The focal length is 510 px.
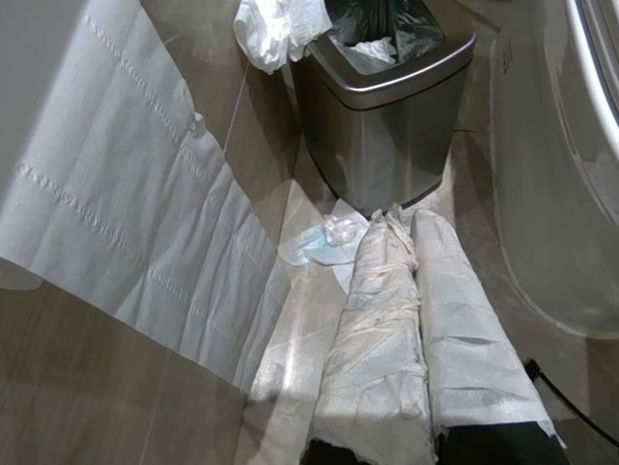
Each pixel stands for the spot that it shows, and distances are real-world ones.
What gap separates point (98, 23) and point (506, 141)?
702 mm

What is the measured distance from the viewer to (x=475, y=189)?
31.52 inches

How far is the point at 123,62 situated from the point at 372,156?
0.50 meters

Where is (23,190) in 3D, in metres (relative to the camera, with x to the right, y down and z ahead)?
(-0.078, -0.011, 0.148)

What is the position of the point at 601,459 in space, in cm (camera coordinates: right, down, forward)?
(36.2, 28.1, 58.4)

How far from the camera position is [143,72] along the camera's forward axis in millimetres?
192

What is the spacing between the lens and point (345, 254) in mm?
769

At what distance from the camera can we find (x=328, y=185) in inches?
32.25

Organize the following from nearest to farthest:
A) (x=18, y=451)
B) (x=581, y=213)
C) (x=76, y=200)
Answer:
1. (x=76, y=200)
2. (x=18, y=451)
3. (x=581, y=213)

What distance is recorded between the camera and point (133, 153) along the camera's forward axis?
7.60 inches

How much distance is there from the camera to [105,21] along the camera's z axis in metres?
0.17

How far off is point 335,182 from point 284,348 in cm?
25.9

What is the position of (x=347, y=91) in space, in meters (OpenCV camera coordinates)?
(0.041, -0.148, 0.542)

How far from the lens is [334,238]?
30.82 inches

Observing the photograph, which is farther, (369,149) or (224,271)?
(369,149)

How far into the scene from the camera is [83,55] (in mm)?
165

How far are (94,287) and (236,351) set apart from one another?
179mm

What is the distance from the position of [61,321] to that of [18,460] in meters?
0.08

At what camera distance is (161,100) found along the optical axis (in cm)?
20.5

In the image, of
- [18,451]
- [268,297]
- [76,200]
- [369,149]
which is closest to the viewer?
[76,200]

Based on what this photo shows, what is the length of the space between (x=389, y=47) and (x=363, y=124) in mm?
194

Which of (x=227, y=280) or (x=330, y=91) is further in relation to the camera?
(x=330, y=91)

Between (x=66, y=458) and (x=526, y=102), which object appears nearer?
(x=66, y=458)
